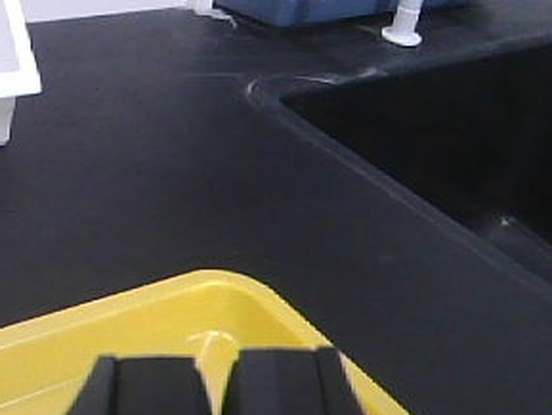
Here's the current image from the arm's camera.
Input: I want the depth gap: how far behind the spot at (x=197, y=69) is the spot at (x=482, y=232)? Round it.
Output: 34 centimetres
Input: Note to self: check how much farther the spot at (x=212, y=241) is from the camera than the spot at (x=115, y=408). Round it.
Output: 54 centimetres
Input: Check whether the spot at (x=541, y=4) lies at a greater depth than the spot at (x=520, y=289).
Output: yes
Input: What's the 3D distance the spot at (x=121, y=79) to the spot at (x=115, y=408)? Round it.
Output: 76 centimetres
Input: Checking: how far is the spot at (x=121, y=79) from my camera right now? Round it.
Output: 84 centimetres
